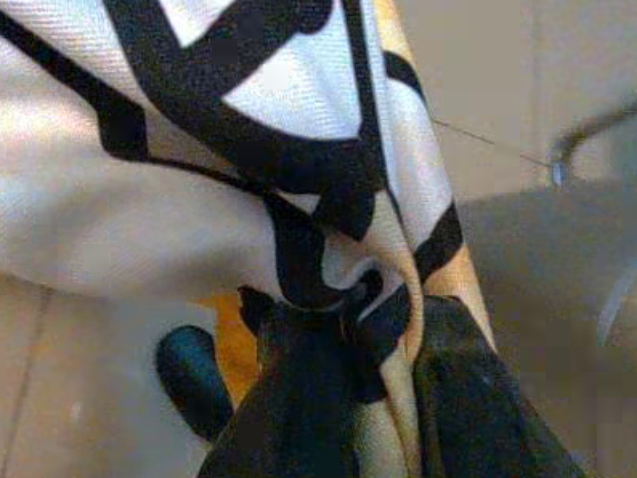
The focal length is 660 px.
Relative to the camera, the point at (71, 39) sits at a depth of 2.6 in.
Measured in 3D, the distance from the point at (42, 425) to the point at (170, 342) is 5.1 in.
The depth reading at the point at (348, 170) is 2.8 in.
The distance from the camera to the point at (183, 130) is 2.6 in.
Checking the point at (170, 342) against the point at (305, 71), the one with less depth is the point at (305, 71).
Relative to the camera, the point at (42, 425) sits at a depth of 21.6 in.
